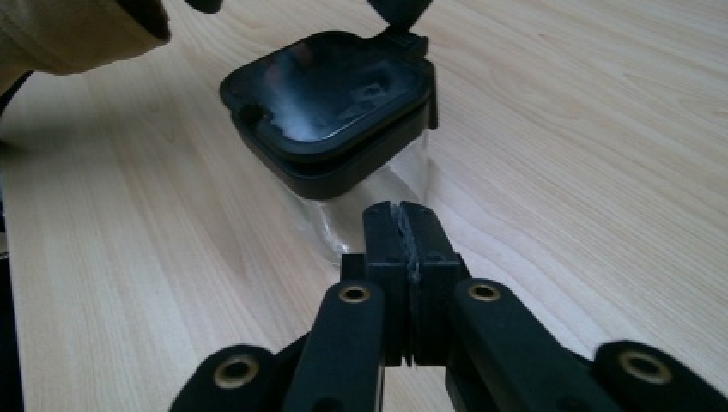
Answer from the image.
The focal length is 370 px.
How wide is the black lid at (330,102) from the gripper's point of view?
0.086 m.

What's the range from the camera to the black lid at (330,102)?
0.153 m.

